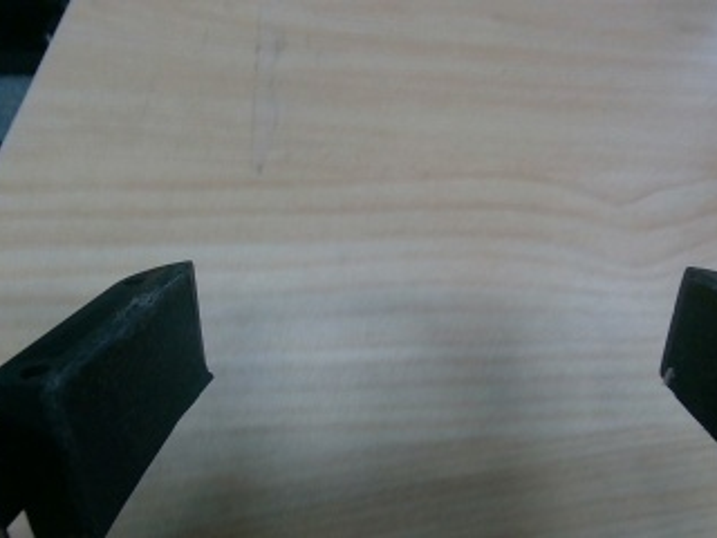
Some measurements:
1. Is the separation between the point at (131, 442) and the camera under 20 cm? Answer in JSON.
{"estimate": true}
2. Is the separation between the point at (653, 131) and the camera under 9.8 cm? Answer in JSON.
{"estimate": false}
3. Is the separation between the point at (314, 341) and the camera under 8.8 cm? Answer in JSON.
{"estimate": false}
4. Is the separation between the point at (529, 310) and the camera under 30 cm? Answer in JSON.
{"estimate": true}
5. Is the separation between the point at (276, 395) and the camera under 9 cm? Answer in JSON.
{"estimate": false}
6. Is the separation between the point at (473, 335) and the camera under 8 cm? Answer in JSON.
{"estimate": false}
